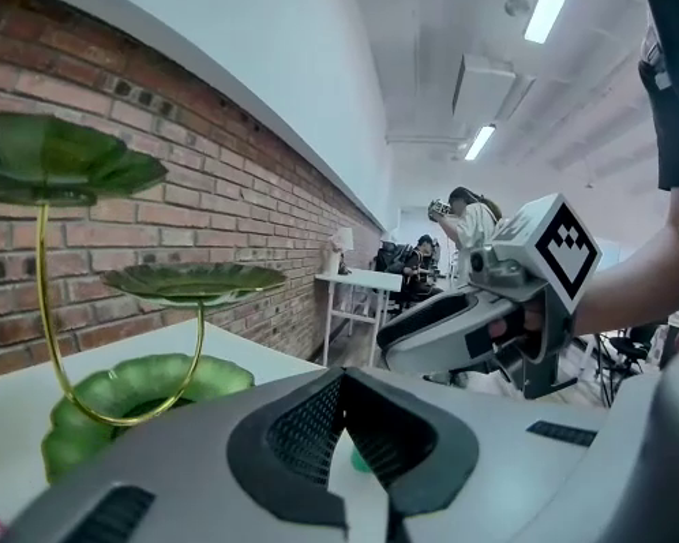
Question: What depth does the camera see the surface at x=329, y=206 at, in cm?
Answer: 153.9

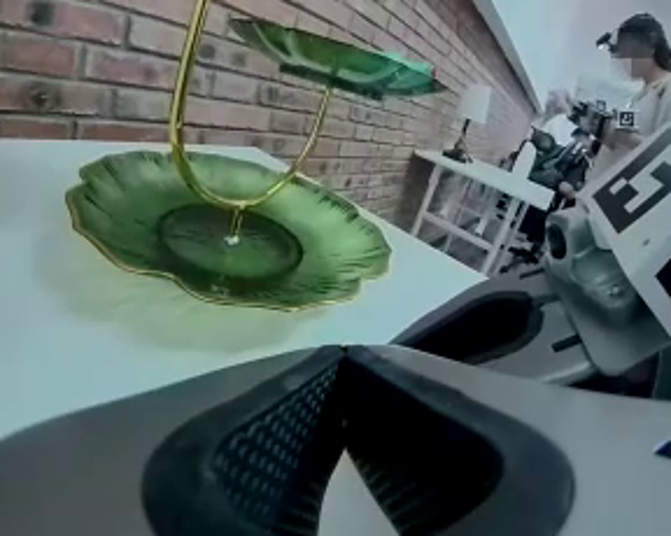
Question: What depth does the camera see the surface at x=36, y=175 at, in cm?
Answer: 27.2

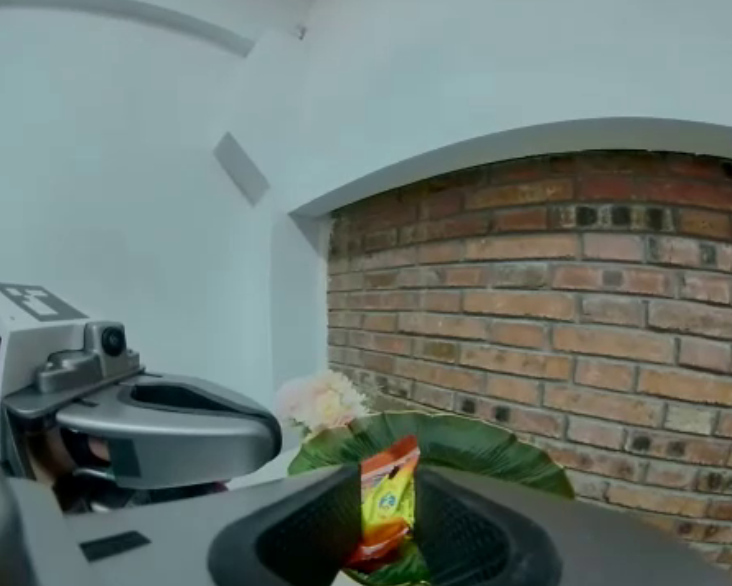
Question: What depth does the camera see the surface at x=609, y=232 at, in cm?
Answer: 33.6

